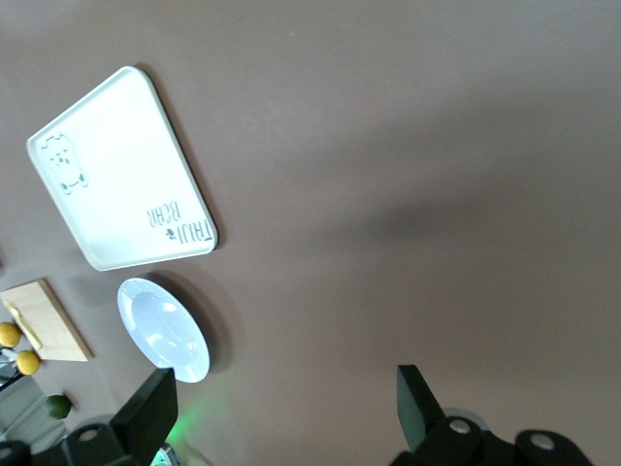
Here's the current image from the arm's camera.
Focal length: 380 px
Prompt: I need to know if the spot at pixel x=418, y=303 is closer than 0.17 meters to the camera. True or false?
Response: False.

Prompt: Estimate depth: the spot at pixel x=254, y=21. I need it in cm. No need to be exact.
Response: 37 centimeters.

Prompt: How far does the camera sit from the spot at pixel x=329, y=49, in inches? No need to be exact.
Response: 14 inches.

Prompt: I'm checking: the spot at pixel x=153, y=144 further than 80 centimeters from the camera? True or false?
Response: False.

